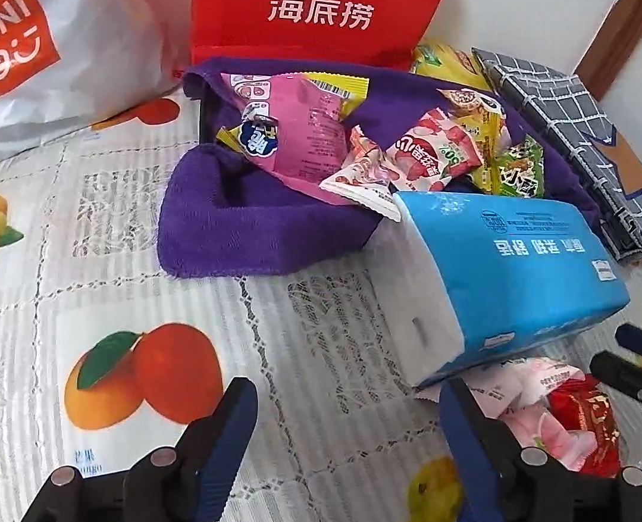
What is the distance between the camera and point 156,276 in metres? Return JSON.
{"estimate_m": 0.187}
Need depth of point 199,49 from the camera. I need it in metres. Return JSON.
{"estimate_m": 0.277}
Quick check: how far is point 199,49 from point 632,96 in metres? Return JSON.
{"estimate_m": 0.724}
is point 497,506 nearer to camera compared to point 249,30
Return JSON.
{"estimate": true}
How far back from the lens is point 511,482 in metres? Return JSON.
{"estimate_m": 0.060}
Point 497,506 to point 156,276, how far in metres? Return JSON.
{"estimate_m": 0.187}
Estimate the camera's range to point 268,124. I need it in metres. Return JSON.
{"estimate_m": 0.217}
Distance of point 511,482 relative to point 268,124 in metres? Return JSON.
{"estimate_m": 0.218}
